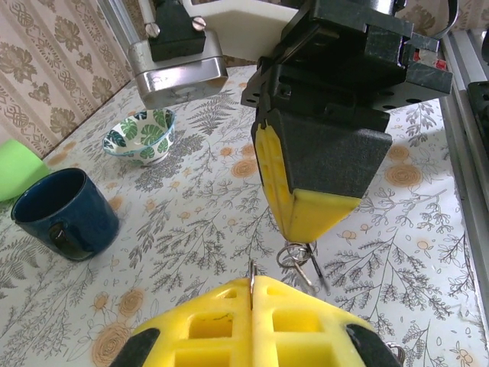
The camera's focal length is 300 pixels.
Operator: In gripper-forward terms, how far away is the blue mug at <60, 213> from the tips, in meters?
Robot: 0.198
Operator: How far must the arm move sideways so the gripper is aligned with the blue mug at <60, 213>, in meters? Use signs: + is right.
Robot: -0.201
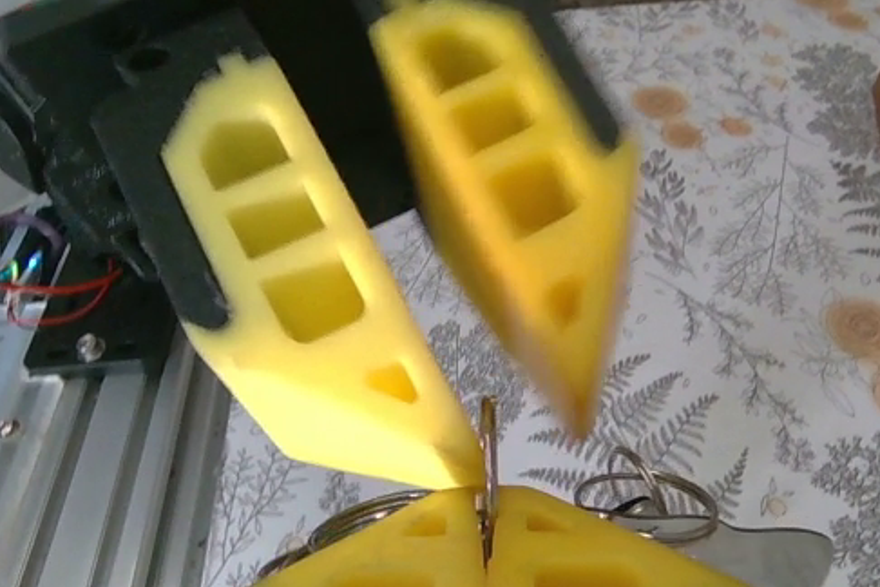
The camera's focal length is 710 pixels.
Operator: In gripper-forward terms, how far away is the silver key blade at <775, 564> from the tips, in meters?
Robot: 0.128
Operator: How far must the arm move sideways so the gripper is aligned with the silver key blade at <775, 564>, in meters? Count right as positive.
Robot: 0.118
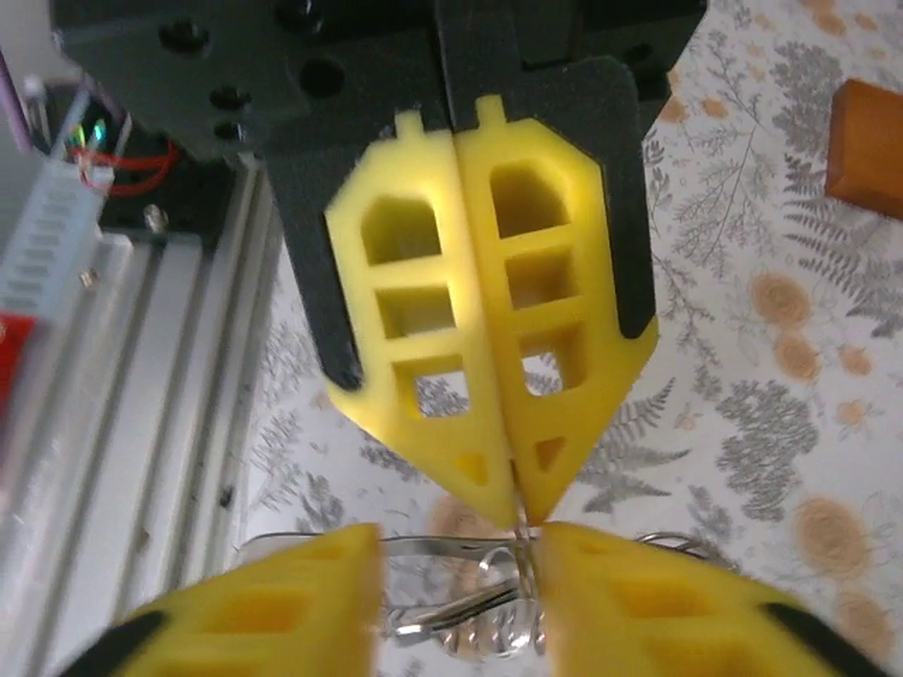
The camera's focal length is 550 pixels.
Operator: In gripper-forward terms, how far away is the keys at <466, 614> from the tips, in meters?
Robot: 0.106
Operator: How far must the arm move sideways so the gripper is aligned with the keys at <466, 614>, in meters? Count right as positive.
Robot: 0.005
